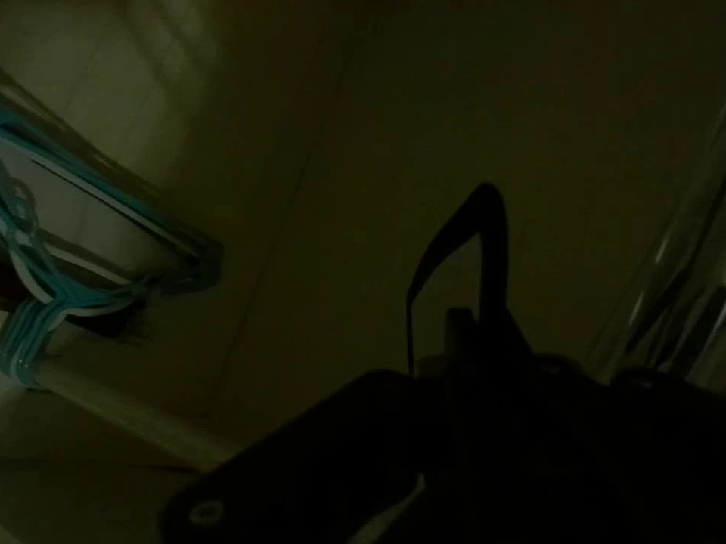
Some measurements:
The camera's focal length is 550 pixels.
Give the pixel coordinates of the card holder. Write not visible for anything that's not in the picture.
not visible
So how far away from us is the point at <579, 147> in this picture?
~78.8 cm
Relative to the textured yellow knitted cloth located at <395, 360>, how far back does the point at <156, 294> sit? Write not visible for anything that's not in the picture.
not visible
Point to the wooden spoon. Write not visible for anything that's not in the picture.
not visible
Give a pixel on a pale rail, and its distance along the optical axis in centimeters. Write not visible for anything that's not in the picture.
<128, 415>, 49.6 cm
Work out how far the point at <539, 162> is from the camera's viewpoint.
~81.1 cm
